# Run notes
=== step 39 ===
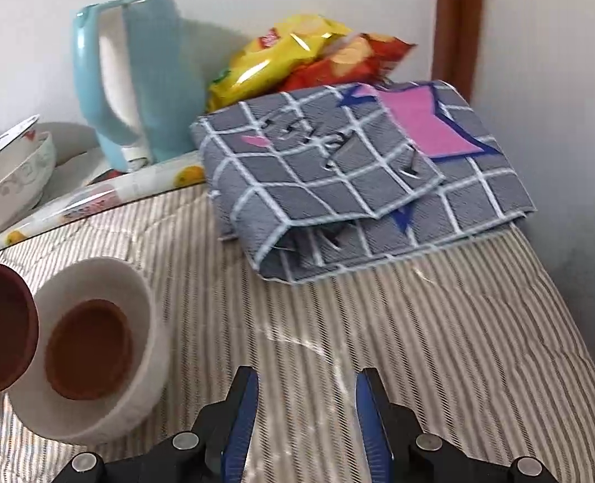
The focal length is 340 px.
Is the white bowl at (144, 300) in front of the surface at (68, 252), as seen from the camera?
yes
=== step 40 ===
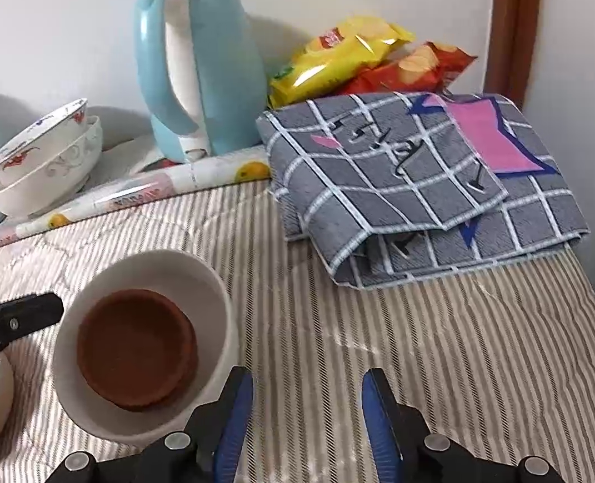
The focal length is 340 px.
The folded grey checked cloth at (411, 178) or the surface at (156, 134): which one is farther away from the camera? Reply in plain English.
I think the surface at (156, 134).
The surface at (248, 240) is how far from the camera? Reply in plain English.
That's 28.8 cm.
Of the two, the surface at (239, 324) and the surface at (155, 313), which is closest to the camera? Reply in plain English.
Closer: the surface at (155, 313)
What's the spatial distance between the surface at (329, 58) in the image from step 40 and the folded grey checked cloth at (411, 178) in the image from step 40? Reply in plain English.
The distance is about 18.8 cm.
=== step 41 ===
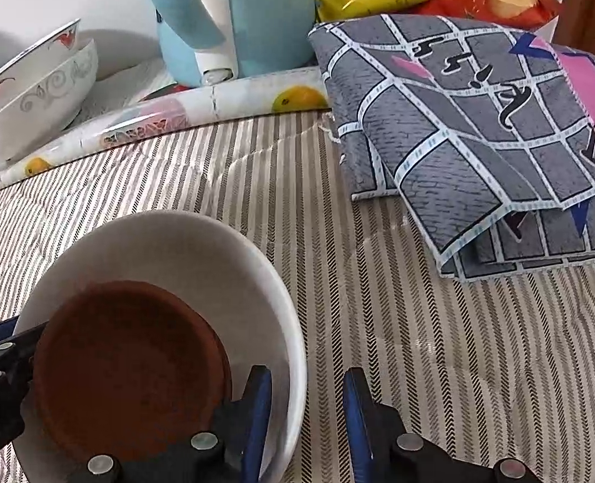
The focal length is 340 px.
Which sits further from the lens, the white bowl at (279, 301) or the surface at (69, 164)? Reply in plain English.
Looks like the surface at (69, 164).
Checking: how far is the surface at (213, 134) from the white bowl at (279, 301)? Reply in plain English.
About 18.5 cm apart.
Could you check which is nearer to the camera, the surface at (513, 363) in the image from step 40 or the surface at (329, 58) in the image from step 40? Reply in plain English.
It looks like the surface at (513, 363) in the image from step 40 is nearer.
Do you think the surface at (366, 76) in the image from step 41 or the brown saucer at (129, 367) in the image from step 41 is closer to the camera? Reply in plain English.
The brown saucer at (129, 367) in the image from step 41 is closer to the camera.
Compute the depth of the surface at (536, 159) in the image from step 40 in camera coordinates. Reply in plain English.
It's roughly 25.7 cm from the lens.
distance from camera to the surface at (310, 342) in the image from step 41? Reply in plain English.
The surface at (310, 342) in the image from step 41 sits about 15.0 cm away.
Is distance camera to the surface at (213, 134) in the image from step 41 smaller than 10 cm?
no
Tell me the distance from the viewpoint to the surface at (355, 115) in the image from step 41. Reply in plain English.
Estimated at 17.3 cm.
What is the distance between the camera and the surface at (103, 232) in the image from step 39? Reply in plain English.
Around 31.1 cm.
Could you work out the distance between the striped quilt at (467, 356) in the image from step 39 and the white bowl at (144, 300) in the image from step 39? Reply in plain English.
Straight line: 20.6 cm.
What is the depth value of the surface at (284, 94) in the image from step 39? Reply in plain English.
30.0 cm or so.
